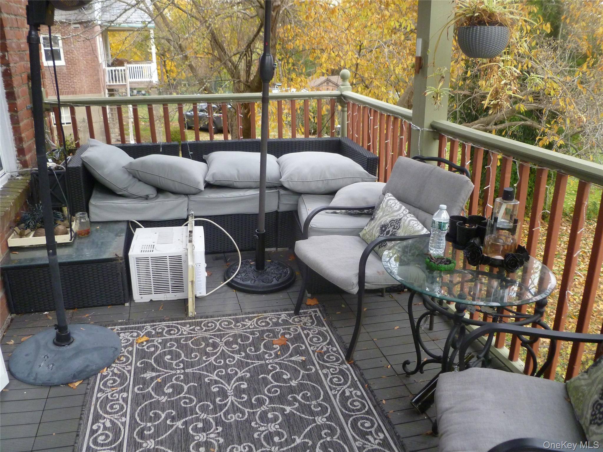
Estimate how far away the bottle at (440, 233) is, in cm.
200.5
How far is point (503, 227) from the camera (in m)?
1.898
